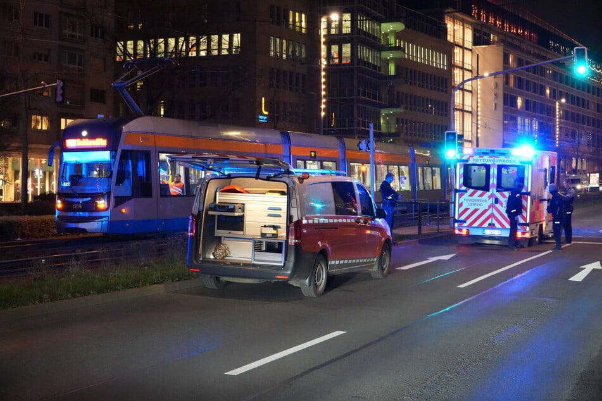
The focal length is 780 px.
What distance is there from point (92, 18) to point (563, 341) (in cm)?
4065

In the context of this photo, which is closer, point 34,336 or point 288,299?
point 34,336

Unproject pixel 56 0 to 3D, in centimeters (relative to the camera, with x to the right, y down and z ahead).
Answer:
(-1869, -1523, 5944)

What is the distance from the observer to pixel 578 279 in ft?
49.6

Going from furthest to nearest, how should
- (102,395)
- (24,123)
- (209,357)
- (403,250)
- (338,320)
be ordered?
(24,123), (403,250), (338,320), (209,357), (102,395)

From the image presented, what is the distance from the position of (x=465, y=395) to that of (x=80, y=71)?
59002 mm

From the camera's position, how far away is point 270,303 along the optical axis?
12.0 meters

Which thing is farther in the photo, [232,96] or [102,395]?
[232,96]

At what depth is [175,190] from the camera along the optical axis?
77.9ft

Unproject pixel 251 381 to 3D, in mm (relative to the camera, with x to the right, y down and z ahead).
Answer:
(-454, 1668, 7168)

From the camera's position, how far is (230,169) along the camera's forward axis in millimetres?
13062

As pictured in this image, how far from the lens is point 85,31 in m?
62.8

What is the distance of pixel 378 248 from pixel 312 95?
187 feet

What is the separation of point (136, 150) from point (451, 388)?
16.7 m

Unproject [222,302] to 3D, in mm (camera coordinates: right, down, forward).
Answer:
(-1221, 1580, 12117)

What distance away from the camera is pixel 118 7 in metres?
65.9

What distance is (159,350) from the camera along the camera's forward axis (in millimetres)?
8602

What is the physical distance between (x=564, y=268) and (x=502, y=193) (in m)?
5.31

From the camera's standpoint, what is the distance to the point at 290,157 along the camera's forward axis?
28.6 meters

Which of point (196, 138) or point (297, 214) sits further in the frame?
point (196, 138)

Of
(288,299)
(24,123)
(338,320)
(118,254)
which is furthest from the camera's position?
(24,123)

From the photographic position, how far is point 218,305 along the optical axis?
11805 mm

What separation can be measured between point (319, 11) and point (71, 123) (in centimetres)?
5152
